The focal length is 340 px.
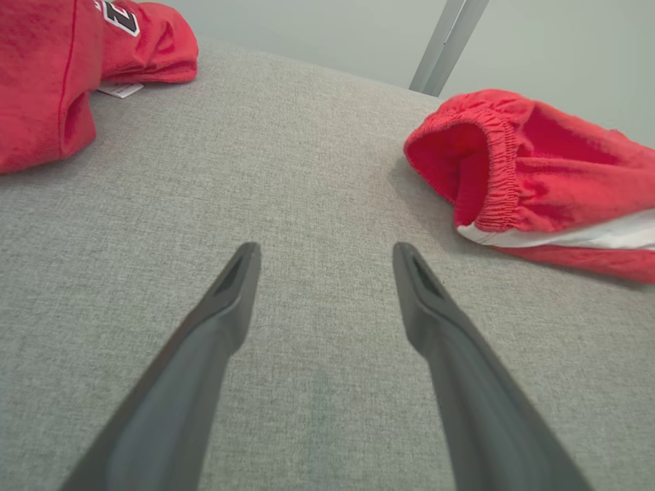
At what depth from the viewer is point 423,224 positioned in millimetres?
227

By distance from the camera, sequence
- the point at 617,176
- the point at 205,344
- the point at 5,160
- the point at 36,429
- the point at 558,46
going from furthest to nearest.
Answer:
the point at 558,46, the point at 617,176, the point at 5,160, the point at 36,429, the point at 205,344

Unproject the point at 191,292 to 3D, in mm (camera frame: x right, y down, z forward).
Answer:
(-64, 22, 156)

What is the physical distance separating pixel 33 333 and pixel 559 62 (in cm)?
91.5

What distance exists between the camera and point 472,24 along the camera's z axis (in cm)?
62.9

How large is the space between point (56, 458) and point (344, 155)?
231 millimetres

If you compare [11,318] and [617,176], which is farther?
[617,176]

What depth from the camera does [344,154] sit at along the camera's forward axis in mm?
255

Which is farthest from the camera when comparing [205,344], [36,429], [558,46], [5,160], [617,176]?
[558,46]

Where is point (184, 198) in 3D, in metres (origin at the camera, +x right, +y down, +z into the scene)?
(-0.082, -0.028, 0.187)

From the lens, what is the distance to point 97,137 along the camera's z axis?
0.199 metres

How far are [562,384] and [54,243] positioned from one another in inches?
10.66

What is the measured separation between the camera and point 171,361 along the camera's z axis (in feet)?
0.216

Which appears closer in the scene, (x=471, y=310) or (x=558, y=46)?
(x=471, y=310)

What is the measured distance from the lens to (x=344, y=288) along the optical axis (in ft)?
0.589

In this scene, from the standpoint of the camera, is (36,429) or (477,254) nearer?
(36,429)

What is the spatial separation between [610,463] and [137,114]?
1.141 ft

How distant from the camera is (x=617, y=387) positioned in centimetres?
19.3

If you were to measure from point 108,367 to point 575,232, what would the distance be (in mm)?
267

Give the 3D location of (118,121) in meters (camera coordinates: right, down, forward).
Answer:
(-0.142, -0.085, 0.215)

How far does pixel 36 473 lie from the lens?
0.351ft

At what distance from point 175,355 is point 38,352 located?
4.09 inches

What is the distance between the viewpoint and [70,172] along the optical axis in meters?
0.177
